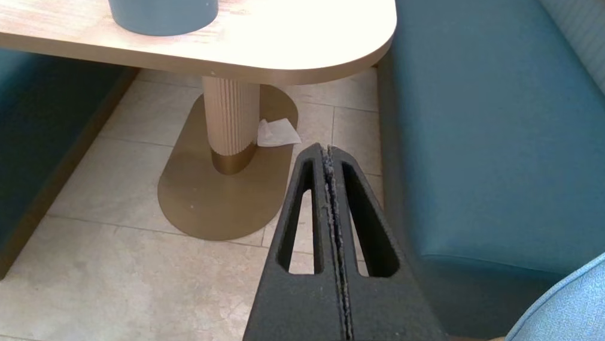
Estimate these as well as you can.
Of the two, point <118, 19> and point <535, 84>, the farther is point <535, 84>.
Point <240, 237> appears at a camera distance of 1097mm.
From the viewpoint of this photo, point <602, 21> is 1008mm away.
